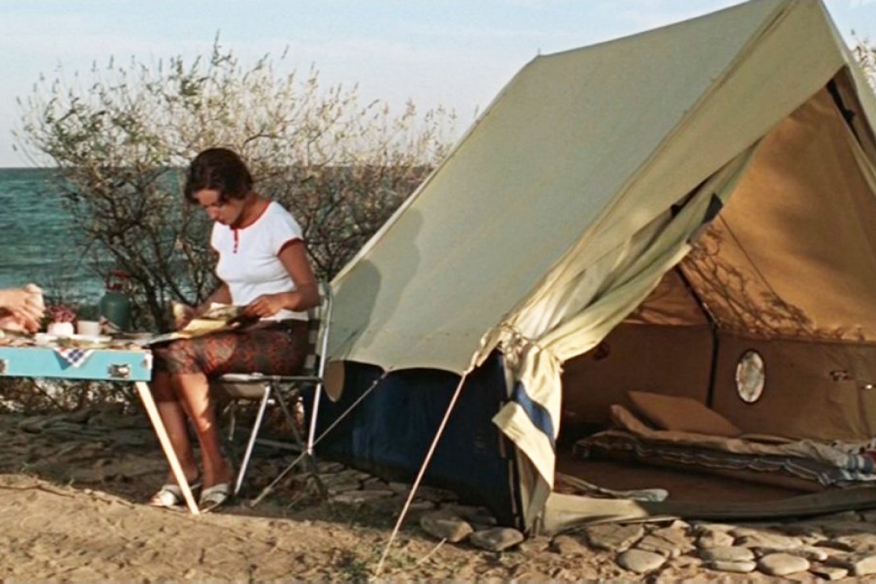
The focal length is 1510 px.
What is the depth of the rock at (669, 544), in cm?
456.2
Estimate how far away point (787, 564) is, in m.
4.328
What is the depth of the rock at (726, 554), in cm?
440.6
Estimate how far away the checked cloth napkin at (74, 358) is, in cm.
463.7
